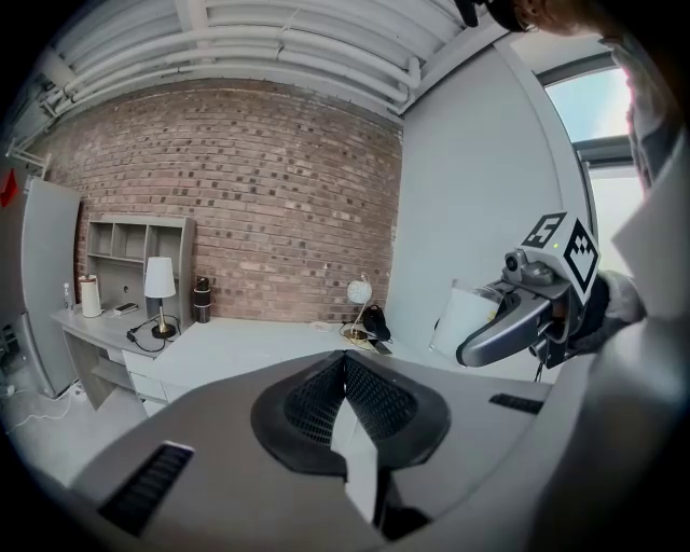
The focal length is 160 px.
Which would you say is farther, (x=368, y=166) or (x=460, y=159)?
(x=368, y=166)

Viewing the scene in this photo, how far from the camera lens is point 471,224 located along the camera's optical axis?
70.2cm

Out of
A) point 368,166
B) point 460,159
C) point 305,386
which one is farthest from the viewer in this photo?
point 368,166

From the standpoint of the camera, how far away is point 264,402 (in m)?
0.047

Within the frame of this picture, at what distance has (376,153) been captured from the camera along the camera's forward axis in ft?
3.637

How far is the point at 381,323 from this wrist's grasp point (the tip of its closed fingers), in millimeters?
1014

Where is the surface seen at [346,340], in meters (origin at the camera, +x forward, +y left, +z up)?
(0.923, -0.014, -0.384)

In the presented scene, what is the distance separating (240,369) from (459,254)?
1139 mm

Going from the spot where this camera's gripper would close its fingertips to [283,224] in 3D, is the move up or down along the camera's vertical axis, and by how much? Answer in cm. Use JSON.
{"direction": "up", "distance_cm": 36.6}

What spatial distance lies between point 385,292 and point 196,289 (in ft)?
4.170

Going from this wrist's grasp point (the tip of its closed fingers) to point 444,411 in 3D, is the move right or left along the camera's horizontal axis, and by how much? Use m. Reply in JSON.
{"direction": "right", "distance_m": 0.026}

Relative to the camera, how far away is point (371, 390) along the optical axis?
73 millimetres

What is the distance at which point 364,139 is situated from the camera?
3.480ft

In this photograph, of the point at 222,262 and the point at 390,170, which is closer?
the point at 222,262

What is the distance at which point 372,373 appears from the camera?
2.91 inches

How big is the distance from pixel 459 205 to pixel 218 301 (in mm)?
1534

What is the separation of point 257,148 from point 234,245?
0.645 metres

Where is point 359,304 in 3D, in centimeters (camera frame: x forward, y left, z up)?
(120.9, -11.5, -22.1)

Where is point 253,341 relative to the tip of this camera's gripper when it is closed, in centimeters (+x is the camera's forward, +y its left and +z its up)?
(61.2, 45.8, -27.7)

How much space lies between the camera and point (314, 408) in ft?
0.217

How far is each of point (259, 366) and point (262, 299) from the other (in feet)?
1.600

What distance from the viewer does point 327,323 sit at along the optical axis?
1.087 meters

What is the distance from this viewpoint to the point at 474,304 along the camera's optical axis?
12.3 centimetres

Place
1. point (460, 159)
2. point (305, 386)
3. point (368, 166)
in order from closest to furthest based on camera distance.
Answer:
point (305, 386) < point (460, 159) < point (368, 166)

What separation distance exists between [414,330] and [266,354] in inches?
34.52

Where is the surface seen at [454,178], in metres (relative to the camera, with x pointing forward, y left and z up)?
(0.782, -0.659, 0.581)
